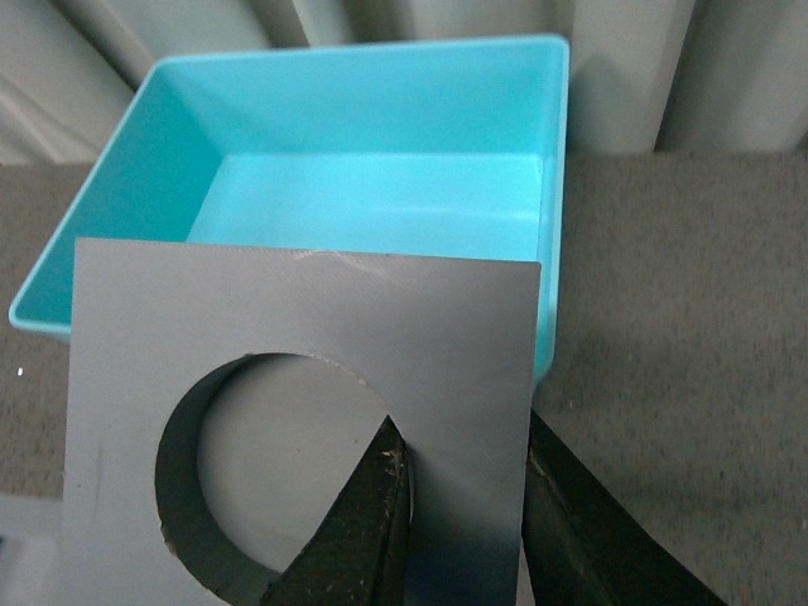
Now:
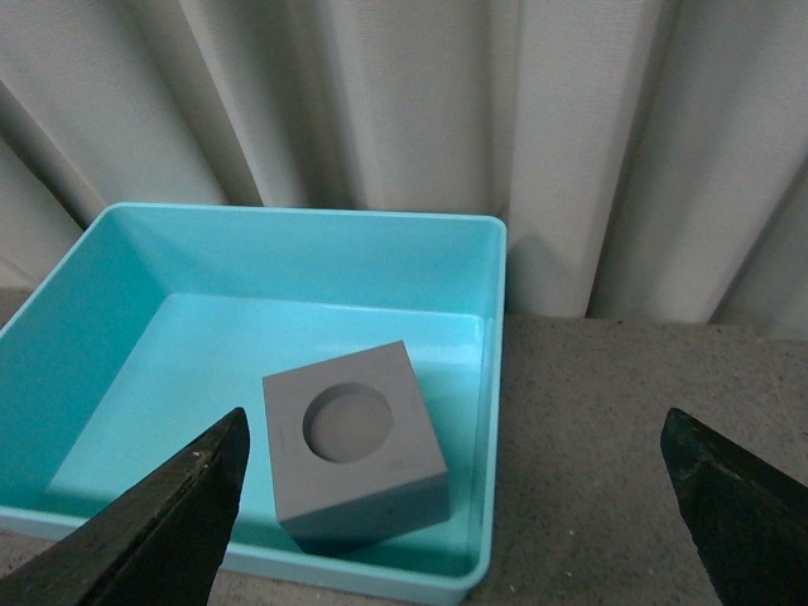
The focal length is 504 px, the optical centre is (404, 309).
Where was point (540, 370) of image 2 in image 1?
[603, 207]
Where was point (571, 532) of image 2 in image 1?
[630, 355]
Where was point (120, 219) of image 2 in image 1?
[170, 76]
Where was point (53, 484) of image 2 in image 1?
hidden
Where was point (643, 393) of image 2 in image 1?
[712, 224]
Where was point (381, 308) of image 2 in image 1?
[437, 155]
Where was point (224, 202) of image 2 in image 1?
[269, 48]
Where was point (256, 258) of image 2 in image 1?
[307, 108]
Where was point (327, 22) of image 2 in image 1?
out of view
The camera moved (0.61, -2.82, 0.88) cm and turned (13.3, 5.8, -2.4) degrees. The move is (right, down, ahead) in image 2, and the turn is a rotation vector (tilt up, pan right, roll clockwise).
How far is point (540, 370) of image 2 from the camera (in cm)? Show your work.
Same point in image 1: (603, 207)
Lens distortion: small
With the camera's turn undone = (603, 207) rotated by (-13.3, -5.8, 2.4) degrees = (545, 334)
Shift in y = 334 - 370 = -36 px
Pixels from centre = 334 - 309 = 25 px
Depth = (focal length * move down - pixels from centre * move ahead) / shift = (504 * (-2.82) - 25 * 0.88) / (-36) = (-1421.28 - 22) / (-36) = -1443.28 / (-36) = 40.1 cm
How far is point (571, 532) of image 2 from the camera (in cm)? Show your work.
Same point in image 1: (630, 355)
Lens distortion: small
With the camera's turn undone = (630, 355) rotated by (-13.3, -5.8, 2.4) degrees = (576, 482)
Shift in y = 482 - 532 = -50 px
Pixels from centre = 482 - 309 = 173 px
Depth = (focal length * move down - pixels from centre * move ahead) / shift = (504 * (-2.82) - 173 * 0.88) / (-50) = (-1421.28 - 152.24) / (-50) = -1573.52 / (-50) = 31.5 cm
